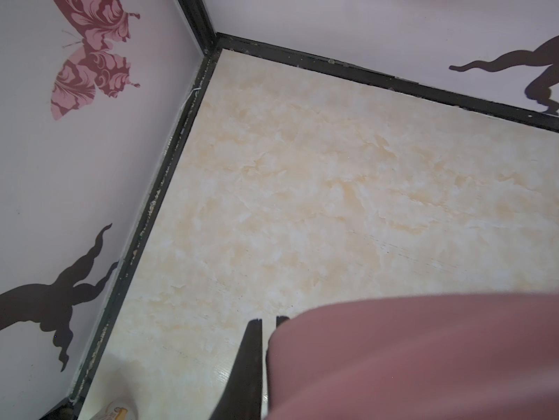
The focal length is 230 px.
closer to viewer the surface at (x=160, y=329) vs the surface at (x=23, y=267) = The surface at (x=23, y=267).
closer to camera (the surface at (x=24, y=91) vs the surface at (x=369, y=57)) = The surface at (x=24, y=91).
distance between the surface at (x=93, y=187) and the surface at (x=23, y=267) = 5.0 inches.
closest to lens, the surface at (x=71, y=111) or the surface at (x=93, y=187) = The surface at (x=71, y=111).
the surface at (x=190, y=278) camera distance = 15.8 inches.
